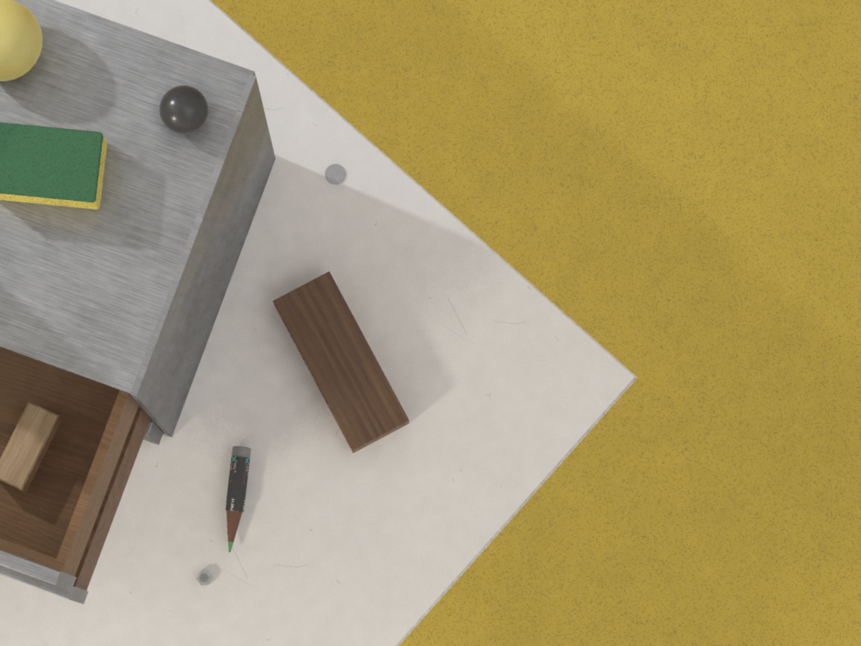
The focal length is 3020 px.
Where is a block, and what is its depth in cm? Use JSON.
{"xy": [28, 446], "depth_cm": 252.6}
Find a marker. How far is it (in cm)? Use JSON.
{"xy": [237, 490], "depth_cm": 278.7}
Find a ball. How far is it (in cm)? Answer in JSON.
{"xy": [184, 110], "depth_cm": 243.1}
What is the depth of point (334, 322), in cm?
279.3
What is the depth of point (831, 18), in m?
3.775
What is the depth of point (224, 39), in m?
2.859
